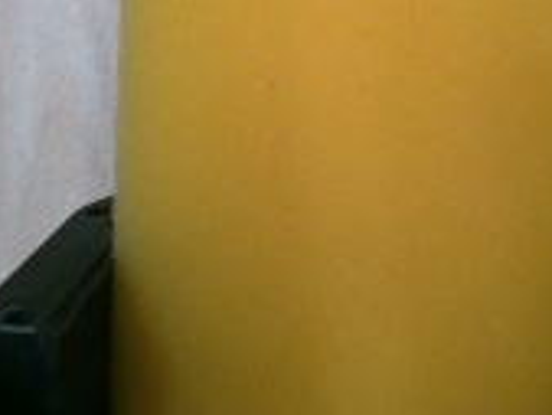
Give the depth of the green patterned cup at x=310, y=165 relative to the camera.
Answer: not in the image
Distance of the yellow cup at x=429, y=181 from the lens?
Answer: 0.067 m
